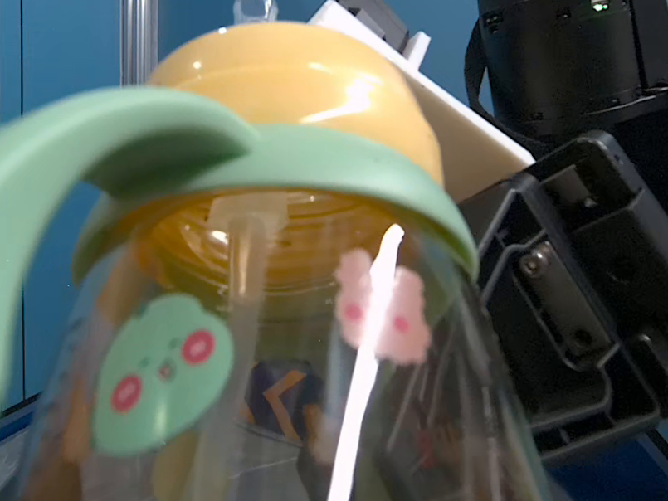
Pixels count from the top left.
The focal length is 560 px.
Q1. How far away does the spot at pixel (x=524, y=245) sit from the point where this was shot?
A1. approx. 15.8cm

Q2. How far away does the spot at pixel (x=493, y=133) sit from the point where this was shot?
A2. approx. 16.7cm

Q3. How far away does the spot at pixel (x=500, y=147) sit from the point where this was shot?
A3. approx. 16.7cm

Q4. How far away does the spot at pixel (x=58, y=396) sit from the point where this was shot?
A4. approx. 7.1cm

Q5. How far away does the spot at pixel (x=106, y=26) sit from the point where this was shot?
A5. approx. 78.4cm

